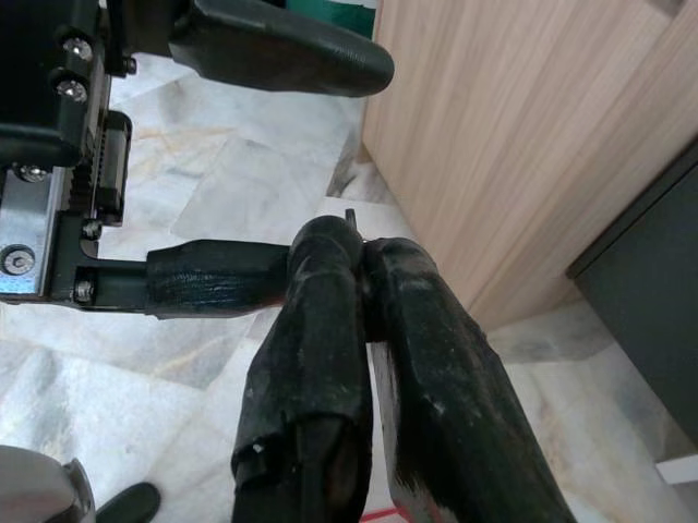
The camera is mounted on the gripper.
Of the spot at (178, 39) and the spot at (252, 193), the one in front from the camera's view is the spot at (178, 39).
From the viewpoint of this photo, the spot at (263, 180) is 1.14m away.
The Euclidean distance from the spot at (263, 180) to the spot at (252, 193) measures 0.05m.
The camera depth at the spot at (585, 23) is 0.45m.
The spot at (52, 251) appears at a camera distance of 0.10m.
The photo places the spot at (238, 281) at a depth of 0.12m.
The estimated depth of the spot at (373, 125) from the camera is 1.03m.
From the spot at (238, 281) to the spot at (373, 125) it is 0.97m.
